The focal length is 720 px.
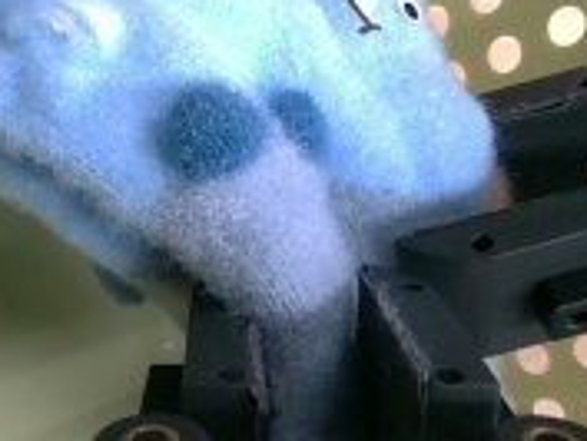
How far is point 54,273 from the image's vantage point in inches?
6.04

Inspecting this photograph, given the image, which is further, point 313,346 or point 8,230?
point 8,230

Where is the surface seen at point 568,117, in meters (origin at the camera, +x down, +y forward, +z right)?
(-0.017, 0.125, 0.046)

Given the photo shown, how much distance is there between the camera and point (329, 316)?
0.304 ft

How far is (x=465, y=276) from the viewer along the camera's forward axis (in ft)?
0.29

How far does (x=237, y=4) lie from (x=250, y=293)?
4.0 centimetres

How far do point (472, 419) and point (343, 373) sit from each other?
25 millimetres

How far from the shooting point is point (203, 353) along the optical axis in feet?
0.26

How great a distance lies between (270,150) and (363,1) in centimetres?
2.8

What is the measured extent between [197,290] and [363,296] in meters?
0.02

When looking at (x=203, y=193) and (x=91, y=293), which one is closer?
(x=203, y=193)

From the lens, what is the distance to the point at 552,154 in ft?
0.42

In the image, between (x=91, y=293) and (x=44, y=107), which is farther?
(x=91, y=293)

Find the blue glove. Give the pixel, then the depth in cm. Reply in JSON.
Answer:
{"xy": [174, 134], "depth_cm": 8.9}

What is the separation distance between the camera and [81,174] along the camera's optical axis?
8.5 centimetres

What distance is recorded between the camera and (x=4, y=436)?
14.0 cm

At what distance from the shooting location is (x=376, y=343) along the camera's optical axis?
88mm

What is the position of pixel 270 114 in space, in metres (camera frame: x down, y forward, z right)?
(-0.014, 0.098, -0.003)
